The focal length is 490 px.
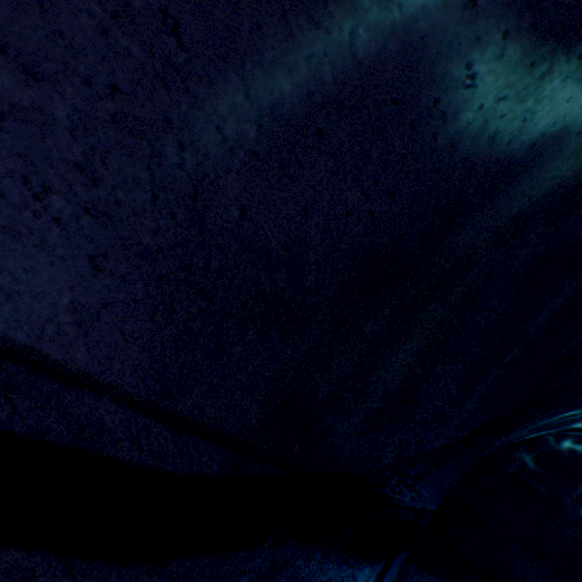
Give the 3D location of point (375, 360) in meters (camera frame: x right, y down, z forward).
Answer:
(0.13, 0.11, 0.76)

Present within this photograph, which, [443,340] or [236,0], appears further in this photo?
[443,340]

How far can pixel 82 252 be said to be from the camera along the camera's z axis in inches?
20.1

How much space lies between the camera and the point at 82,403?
1.78 feet

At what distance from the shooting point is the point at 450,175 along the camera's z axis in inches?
25.9

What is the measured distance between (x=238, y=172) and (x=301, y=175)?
3.0 inches

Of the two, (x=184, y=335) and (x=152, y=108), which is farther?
(x=184, y=335)

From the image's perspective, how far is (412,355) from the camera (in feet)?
2.65

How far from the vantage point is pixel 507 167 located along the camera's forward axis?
0.70m

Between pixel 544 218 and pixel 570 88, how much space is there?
0.64 ft

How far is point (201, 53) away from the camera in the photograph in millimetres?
497

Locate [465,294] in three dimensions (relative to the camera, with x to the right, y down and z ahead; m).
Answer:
(0.27, 0.01, 0.80)

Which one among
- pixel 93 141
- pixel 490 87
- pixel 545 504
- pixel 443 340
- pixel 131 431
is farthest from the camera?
pixel 545 504

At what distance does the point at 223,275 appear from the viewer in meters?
0.58

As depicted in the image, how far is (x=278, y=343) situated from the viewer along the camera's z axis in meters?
0.63

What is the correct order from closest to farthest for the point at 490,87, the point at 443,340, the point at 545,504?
the point at 490,87, the point at 443,340, the point at 545,504

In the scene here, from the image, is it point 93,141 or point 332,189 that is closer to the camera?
point 93,141

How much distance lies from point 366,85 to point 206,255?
0.85ft

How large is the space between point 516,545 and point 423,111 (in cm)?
813

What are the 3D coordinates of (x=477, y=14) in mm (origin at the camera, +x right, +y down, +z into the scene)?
(200, -299, 573)

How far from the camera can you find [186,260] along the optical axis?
56 centimetres

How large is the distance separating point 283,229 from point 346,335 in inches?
7.7

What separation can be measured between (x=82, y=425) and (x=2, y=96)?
13.9 inches
